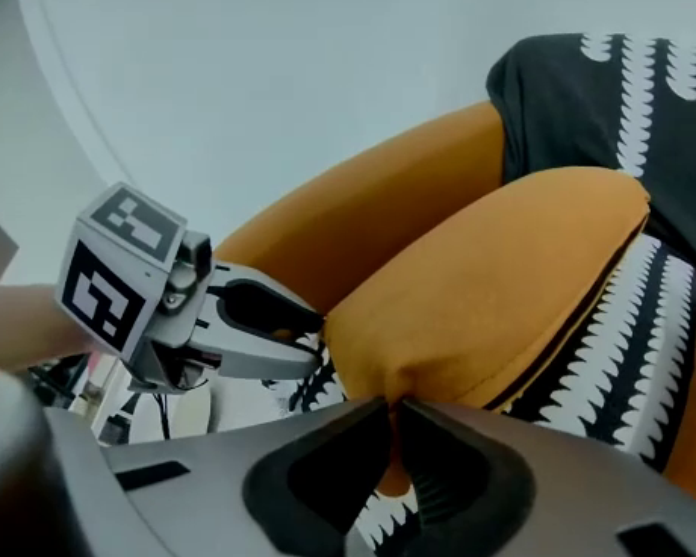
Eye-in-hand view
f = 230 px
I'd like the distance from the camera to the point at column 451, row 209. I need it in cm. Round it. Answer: Around 35 cm.
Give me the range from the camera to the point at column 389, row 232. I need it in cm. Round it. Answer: It's about 33 cm away.
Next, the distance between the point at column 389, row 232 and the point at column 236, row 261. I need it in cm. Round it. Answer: Just about 21 cm.
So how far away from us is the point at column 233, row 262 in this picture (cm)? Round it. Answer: Maybe 27 cm.
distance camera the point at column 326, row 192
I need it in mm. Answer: 289 mm, roughly.
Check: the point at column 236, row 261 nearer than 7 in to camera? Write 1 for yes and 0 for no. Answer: 0
